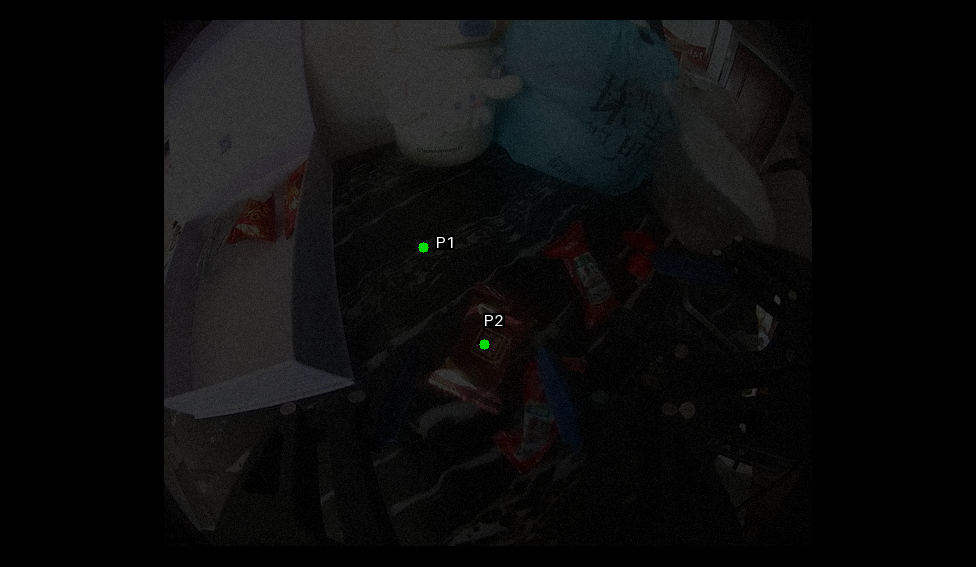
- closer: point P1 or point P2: Point P2.
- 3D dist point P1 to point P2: 8.6 centimetres.
